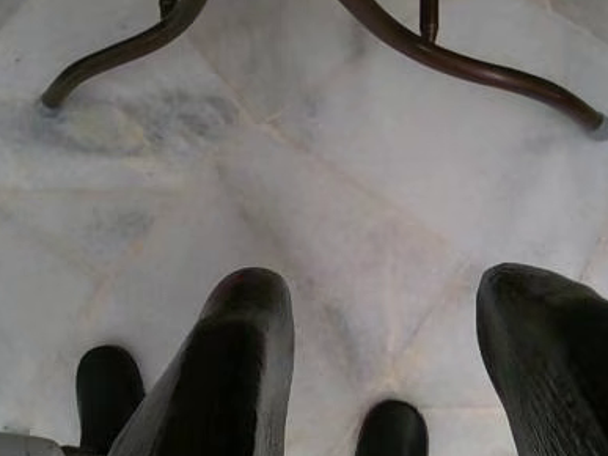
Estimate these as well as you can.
depth reading for the spot at (150, 110): 75.1 cm
distance camera to the spot at (63, 285): 71.5 cm
the spot at (55, 66) / the spot at (329, 73) distance: 33.5 cm
the spot at (55, 66) observed depth: 78.4 cm
the spot at (329, 73) depth value: 73.5 cm
measured depth of the spot at (439, 342): 65.1 cm
